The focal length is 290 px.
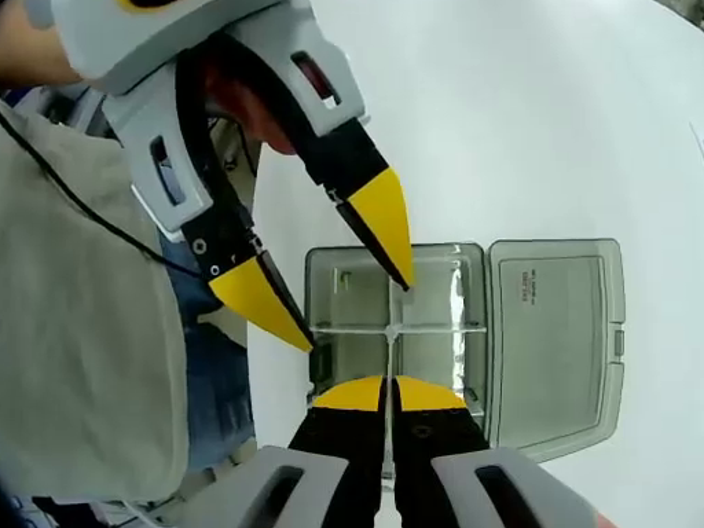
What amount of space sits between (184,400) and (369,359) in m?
0.19

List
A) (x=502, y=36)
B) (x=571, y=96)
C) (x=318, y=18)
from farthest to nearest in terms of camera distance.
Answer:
(x=318, y=18) → (x=502, y=36) → (x=571, y=96)

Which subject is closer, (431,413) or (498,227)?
(431,413)

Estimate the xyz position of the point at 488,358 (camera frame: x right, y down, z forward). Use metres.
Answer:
(0.094, 0.068, 0.180)

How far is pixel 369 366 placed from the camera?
0.711 ft

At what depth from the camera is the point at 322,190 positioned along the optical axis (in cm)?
24.9

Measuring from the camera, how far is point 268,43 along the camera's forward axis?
78mm

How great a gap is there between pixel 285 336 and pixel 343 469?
6.6 centimetres

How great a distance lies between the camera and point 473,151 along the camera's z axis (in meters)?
0.22

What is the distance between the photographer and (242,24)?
7.2 centimetres

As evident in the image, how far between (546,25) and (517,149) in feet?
0.79

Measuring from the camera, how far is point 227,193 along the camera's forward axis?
0.10m

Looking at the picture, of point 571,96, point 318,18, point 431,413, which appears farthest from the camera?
point 318,18

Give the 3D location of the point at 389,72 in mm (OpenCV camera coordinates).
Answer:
(36, -201, 255)

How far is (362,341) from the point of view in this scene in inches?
8.63

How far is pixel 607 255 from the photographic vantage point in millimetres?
160

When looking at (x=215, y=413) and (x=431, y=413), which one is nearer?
(x=431, y=413)

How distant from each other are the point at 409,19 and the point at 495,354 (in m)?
0.38

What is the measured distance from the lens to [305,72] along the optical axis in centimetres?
8.9

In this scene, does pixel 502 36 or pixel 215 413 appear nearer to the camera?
pixel 502 36

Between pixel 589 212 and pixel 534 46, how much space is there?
0.22 m

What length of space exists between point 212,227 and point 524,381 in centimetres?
21.7

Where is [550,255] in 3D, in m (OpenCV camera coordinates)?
(0.141, -0.005, 0.173)
